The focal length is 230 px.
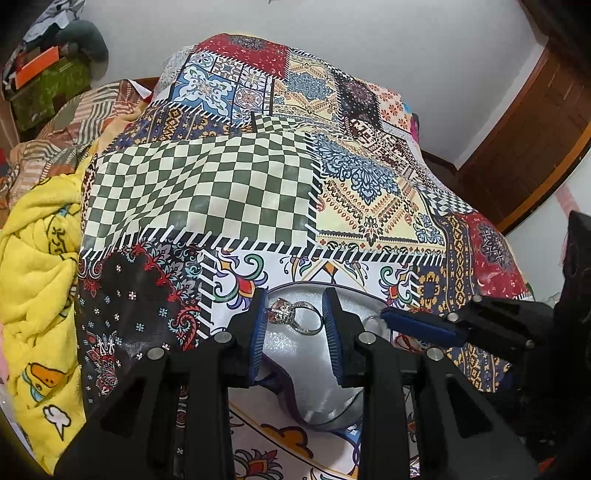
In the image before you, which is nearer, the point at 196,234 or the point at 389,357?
the point at 389,357

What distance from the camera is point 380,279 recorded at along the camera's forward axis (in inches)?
8.15

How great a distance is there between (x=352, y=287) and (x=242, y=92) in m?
0.443

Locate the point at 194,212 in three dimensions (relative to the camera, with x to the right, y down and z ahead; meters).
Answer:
(-0.074, -0.019, 0.153)

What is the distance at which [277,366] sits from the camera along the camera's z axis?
0.367 feet

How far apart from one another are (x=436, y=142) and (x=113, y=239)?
2.195 metres

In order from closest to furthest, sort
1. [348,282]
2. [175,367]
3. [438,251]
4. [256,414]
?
[175,367] < [256,414] < [348,282] < [438,251]

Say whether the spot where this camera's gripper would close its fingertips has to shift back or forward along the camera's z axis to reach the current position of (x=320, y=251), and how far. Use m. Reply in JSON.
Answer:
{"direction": "forward", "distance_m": 0.068}

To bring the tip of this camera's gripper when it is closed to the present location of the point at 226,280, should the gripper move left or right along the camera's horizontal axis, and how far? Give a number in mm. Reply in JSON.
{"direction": "left", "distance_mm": 49}

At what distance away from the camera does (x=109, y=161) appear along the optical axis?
0.592 ft

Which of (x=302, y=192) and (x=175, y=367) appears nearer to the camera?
(x=175, y=367)

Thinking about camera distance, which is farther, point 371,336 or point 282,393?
point 282,393

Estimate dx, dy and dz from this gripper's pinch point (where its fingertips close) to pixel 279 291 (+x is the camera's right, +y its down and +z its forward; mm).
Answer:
(-11, -2, 8)

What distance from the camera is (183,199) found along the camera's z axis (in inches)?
6.17

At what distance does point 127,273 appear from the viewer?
0.132 metres

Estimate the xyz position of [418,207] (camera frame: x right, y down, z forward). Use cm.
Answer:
(15.8, -3.9, 26.3)

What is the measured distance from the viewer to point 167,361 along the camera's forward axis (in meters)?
0.062

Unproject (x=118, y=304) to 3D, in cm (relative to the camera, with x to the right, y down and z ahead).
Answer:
(-13.3, 5.0, 12.6)

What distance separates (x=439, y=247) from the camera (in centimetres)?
22.9

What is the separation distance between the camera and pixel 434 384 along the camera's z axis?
0.050m

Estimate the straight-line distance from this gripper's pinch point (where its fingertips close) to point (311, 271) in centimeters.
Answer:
5.5

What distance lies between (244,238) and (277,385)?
4.46 inches

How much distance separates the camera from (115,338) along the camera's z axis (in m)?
0.114

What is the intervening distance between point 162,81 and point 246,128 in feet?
0.794

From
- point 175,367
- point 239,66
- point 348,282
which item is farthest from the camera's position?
point 239,66

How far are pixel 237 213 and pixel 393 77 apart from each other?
1.556m

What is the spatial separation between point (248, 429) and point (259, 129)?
393 millimetres
